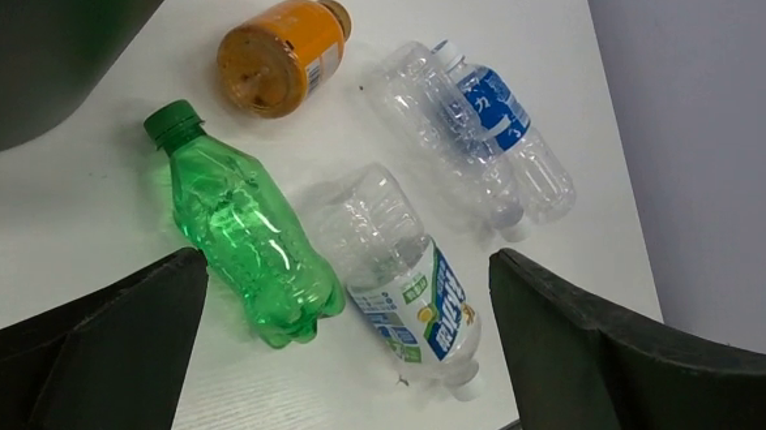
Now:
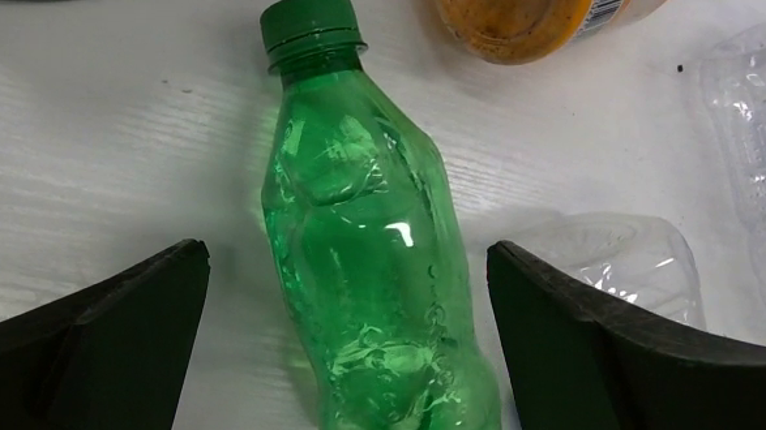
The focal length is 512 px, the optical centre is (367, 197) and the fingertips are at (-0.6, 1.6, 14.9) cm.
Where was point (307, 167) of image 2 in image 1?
[200, 192]
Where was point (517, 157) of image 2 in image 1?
[298, 160]
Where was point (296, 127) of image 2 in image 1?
[185, 173]
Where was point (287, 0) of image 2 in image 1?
[160, 110]
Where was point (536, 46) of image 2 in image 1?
[288, 106]
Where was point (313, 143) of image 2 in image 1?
[199, 179]
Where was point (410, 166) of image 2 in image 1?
[252, 175]
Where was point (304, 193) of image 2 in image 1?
[203, 205]
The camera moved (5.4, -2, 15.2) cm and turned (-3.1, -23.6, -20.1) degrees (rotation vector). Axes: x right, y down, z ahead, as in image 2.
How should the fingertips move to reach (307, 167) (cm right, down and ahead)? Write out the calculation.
In image 1: (200, 192)
Lens distortion: small
With the camera's turn undone = (200, 192) rotated by (3.1, 23.6, 20.1) degrees = (428, 146)
Disparity in x = 428 - 307 = 121 px
Pixels from centre = 428 - 367 = 61 px
Depth = (focal length * move right - pixels from centre * move ahead) / disparity = (512 * 5.4 - 61 * 15.2) / 121 = (2764.8 - 927.2) / 121 = 1837.6 / 121 = 15.2 cm
Right of the camera = (x - centre x) * depth / focal length = (307 - 367) * 15.2 / 512 = -1.8 cm
Down from the camera = (y - centre y) * depth / focal length = (167 - 197) * 15.2 / 512 = -0.9 cm
From the fingertips = (right, down, depth) - fingertips = (-1.8, -0.9, 15.2) - (-0.6, 1.6, 14.9) = (-1.2, -2.5, 0.3) cm
Between the fingers? no
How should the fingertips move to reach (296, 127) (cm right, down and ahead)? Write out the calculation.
In image 1: (185, 173)
Lens distortion: small
With the camera's turn undone = (185, 173) rotated by (3.1, 23.6, 20.1) degrees = (422, 125)
Disparity in x = 422 - 296 = 126 px
Pixels from centre = 422 - 367 = 55 px
Depth = (focal length * move right - pixels from centre * move ahead) / disparity = (512 * 5.4 - 55 * 15.2) / 126 = (2764.8 - 836) / 126 = 1928.8 / 126 = 15.3 cm
Right of the camera = (x - centre x) * depth / focal length = (296 - 367) * 15.3 / 512 = -2.1 cm
Down from the camera = (y - centre y) * depth / focal length = (127 - 197) * 15.3 / 512 = -2.1 cm
From the fingertips = (right, down, depth) - fingertips = (-2.1, -2.1, 15.3) - (-0.6, 1.6, 14.9) = (-1.5, -3.7, 0.4) cm
Between the fingers? no
